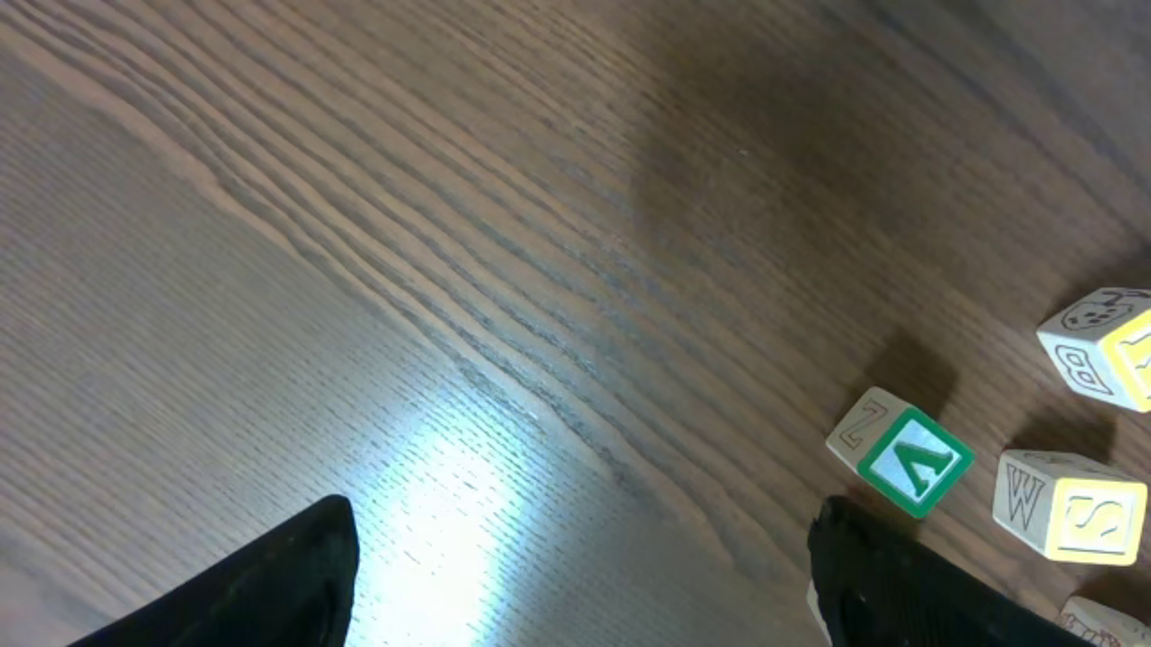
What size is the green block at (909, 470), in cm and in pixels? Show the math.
Actual size ~ 3.0 cm
Endpoints: (889, 496), (943, 429)
Apparent size = sqrt((943 - 889)**2 + (496 - 429)**2) = 86 px
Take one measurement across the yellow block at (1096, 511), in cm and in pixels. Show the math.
Actual size ~ 2.9 cm
Endpoints: (1093, 563), (1099, 481)
Apparent size = sqrt((1099 - 1093)**2 + (563 - 481)**2) = 82 px
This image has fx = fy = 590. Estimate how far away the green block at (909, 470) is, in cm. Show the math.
Distance = focal length * actual size / apparent size = 590 * 3.0 / 86 = 20.6 cm
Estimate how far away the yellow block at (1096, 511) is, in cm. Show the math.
Distance = focal length * actual size / apparent size = 590 * 2.9 / 82 = 20.9 cm
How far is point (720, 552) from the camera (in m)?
0.240
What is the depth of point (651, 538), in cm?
24.1
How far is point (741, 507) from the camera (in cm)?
23.7
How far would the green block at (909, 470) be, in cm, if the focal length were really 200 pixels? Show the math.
Distance = focal length * actual size / apparent size = 200 * 3.0 / 86 = 7.0 cm
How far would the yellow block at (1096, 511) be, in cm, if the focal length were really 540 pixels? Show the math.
Distance = focal length * actual size / apparent size = 540 * 2.9 / 82 = 19.1 cm
